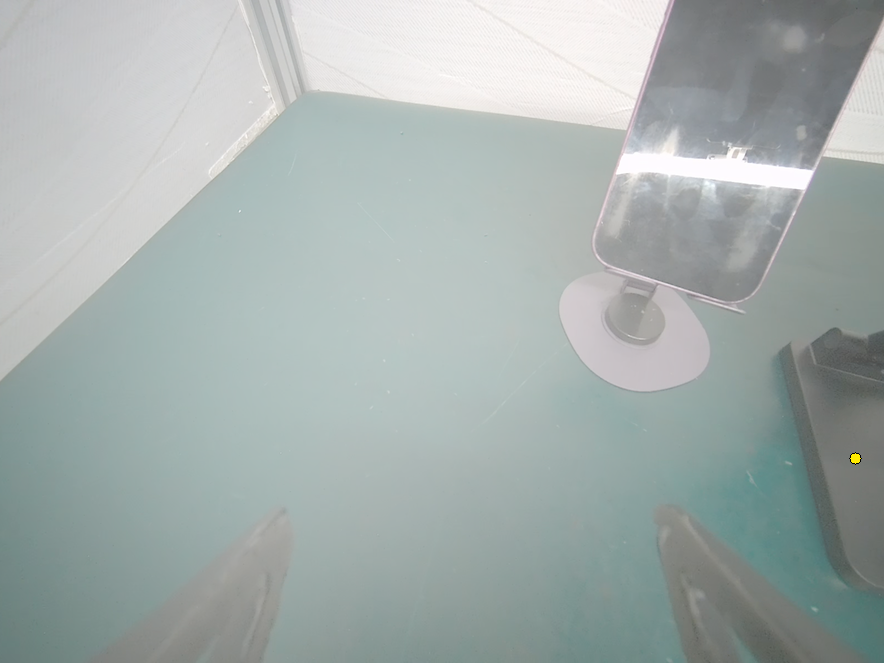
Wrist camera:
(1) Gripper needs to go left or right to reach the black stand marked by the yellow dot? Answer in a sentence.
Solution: To line up with the black stand marked by the yellow dot, the gripper must shift right.
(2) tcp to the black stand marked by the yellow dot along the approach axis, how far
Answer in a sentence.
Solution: Measured along the approach axis, the fingertips are short of the black stand marked by the yellow dot by 2.4 inches.
